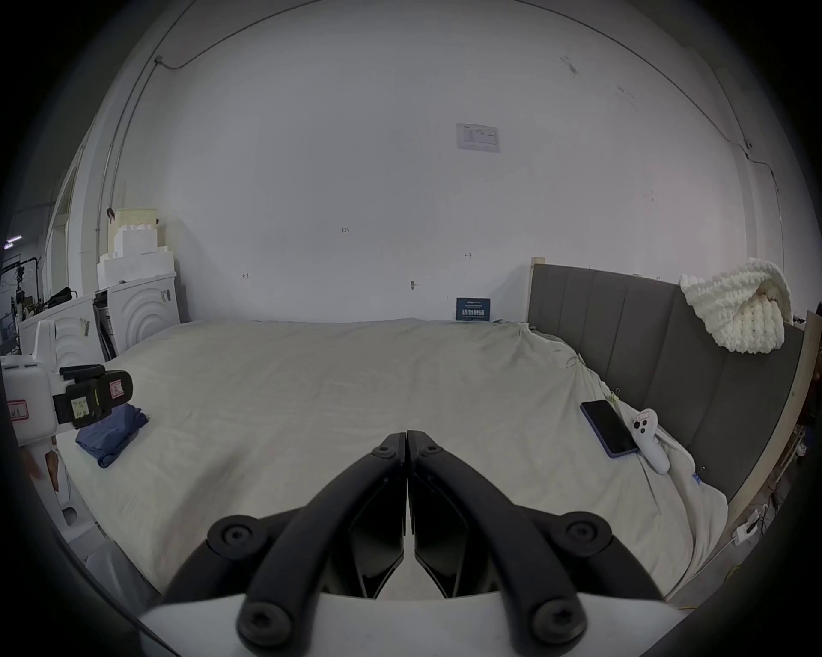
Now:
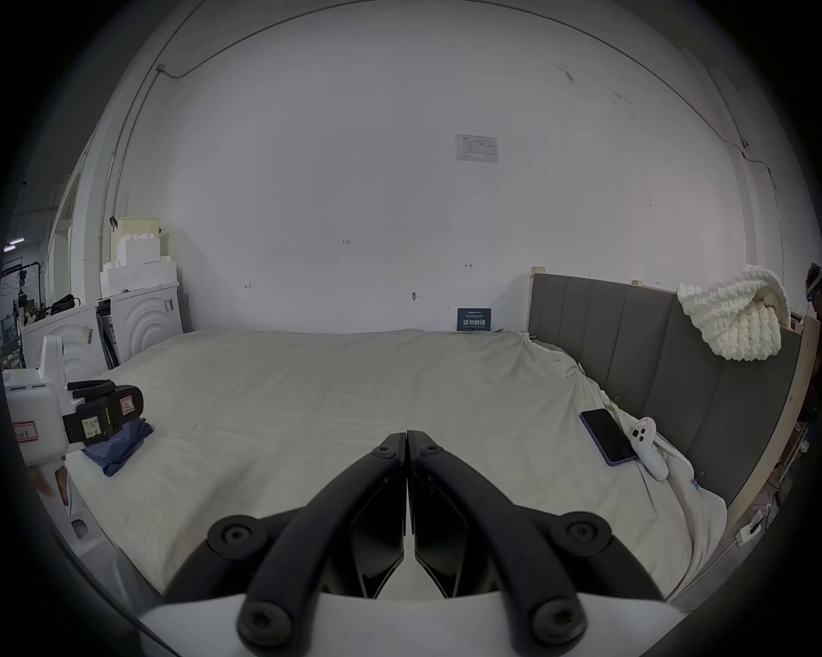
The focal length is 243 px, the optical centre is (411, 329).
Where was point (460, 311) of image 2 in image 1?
[459, 300]
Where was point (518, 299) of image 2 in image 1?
[517, 289]
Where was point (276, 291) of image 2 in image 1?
[274, 280]
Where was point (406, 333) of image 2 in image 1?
[404, 322]
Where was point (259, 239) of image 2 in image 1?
[256, 228]
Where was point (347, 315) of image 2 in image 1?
[345, 304]
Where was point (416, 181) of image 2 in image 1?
[416, 170]
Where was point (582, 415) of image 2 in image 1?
[582, 405]
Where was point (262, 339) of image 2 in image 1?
[259, 328]
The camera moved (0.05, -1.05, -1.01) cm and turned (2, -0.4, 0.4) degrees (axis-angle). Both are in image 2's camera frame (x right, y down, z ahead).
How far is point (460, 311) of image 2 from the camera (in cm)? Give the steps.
In image 1: (459, 300)
Lens distortion: small
Corrected for the turn = (459, 300) rotated by (-2, 0.4, -0.4) degrees = (460, 308)
Disparity in y = 308 - 311 = -3 px, too small to triangulate
Depth by eye ≈ 121.2 cm
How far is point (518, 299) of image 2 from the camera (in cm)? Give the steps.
In image 1: (517, 289)
Lens distortion: small
Corrected for the turn = (517, 289) rotated by (-2, 0.4, -0.4) degrees = (518, 297)
Disparity in y = 297 - 299 = -2 px, too small to triangulate
Depth by eye ≈ 118.1 cm
